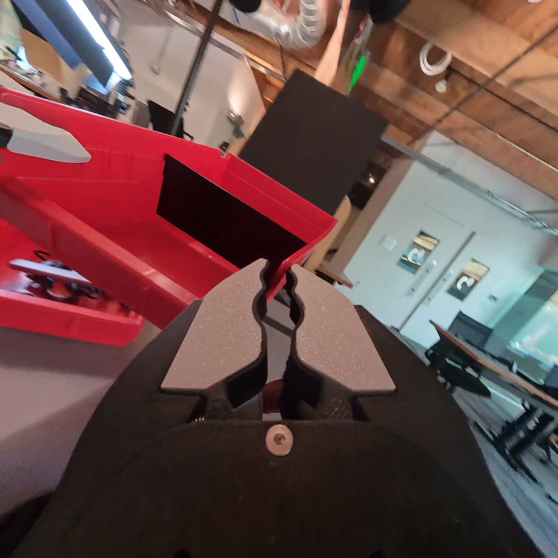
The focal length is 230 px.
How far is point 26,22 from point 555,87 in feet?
15.124

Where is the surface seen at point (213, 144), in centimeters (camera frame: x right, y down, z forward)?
(-130.2, -267.1, 463.2)

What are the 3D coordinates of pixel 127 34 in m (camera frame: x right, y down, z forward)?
(-2.782, -4.474, 4.288)

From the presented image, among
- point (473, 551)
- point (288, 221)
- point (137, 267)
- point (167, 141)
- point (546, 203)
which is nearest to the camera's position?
point (473, 551)

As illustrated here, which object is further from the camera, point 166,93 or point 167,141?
point 166,93

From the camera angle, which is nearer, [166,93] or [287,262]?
[287,262]

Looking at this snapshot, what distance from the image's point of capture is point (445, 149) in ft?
13.558

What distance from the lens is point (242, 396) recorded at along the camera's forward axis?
0.234 ft

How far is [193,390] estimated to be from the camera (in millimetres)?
63

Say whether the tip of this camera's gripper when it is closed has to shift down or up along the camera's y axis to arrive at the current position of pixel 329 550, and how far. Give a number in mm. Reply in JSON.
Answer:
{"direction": "down", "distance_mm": 51}

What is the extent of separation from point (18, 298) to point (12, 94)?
184 mm

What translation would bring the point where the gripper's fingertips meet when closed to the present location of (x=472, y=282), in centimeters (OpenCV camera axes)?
(378.9, 6.8, 444.1)

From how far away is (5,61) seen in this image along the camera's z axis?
206.4 centimetres

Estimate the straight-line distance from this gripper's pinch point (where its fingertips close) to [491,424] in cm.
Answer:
418.7

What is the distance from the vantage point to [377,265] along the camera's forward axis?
4.730 m

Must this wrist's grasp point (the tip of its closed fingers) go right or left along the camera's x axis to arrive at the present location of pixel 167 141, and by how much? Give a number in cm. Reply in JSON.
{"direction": "left", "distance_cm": 12.5}

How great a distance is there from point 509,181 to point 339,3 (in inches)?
150.37

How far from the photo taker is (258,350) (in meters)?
0.075

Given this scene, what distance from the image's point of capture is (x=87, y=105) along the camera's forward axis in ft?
8.858

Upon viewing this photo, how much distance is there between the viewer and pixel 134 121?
2.601m

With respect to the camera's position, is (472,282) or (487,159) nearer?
(487,159)

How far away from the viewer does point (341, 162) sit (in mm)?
582

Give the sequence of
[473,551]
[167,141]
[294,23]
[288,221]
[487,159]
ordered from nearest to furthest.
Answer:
[473,551]
[167,141]
[288,221]
[294,23]
[487,159]

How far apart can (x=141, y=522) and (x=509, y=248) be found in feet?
20.225

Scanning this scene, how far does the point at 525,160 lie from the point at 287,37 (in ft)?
12.504

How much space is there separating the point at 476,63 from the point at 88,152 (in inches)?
143.09

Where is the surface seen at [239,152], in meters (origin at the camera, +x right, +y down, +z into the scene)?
(-0.099, -0.316, 0.583)
